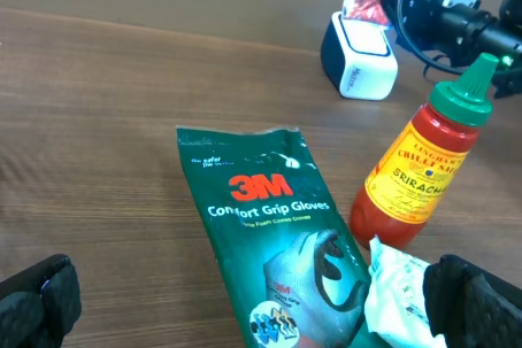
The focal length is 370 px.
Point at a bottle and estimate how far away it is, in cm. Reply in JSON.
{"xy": [408, 180], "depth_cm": 29.5}
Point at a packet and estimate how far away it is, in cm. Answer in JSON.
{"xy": [288, 256], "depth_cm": 28.2}
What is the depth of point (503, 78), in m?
0.36
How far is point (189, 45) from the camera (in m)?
0.56
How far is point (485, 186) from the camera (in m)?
0.46
